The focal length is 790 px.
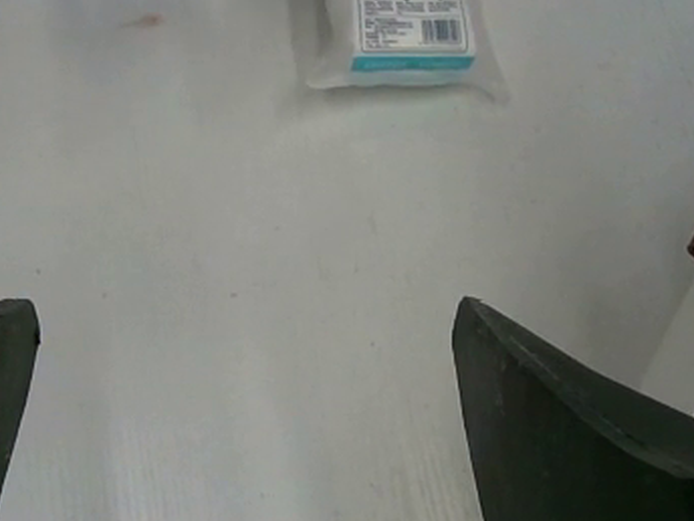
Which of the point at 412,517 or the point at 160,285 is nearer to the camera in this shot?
the point at 412,517

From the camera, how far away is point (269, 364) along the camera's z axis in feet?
1.249

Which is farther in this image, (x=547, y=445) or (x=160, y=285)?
(x=160, y=285)

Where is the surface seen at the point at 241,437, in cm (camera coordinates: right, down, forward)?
(-5.0, 8.2, 37.0)

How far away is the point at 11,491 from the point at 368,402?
0.567 feet

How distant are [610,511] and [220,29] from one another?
0.398 metres

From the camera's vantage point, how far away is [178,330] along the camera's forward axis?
38.5 cm

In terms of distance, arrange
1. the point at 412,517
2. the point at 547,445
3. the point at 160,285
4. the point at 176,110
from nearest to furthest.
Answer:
the point at 547,445 < the point at 412,517 < the point at 160,285 < the point at 176,110

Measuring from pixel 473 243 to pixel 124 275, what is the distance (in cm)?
17.6

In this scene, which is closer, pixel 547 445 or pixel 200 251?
pixel 547 445

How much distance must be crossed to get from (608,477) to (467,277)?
0.310 m

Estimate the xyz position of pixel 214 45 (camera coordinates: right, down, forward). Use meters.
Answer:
(-0.074, -0.121, 0.435)

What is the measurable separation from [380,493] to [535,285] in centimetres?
12.4

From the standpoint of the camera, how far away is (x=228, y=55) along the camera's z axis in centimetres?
43.3

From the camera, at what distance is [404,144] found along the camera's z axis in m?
0.417

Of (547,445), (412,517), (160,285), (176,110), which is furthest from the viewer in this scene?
(176,110)

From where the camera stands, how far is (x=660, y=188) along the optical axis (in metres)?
0.411

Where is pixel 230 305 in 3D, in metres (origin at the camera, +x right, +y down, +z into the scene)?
(-0.058, 0.022, 0.389)

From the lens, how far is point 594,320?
0.390m

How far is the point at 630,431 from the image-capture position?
0.297ft

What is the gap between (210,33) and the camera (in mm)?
437

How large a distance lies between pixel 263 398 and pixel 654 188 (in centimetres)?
22.2

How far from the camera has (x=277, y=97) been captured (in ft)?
1.395
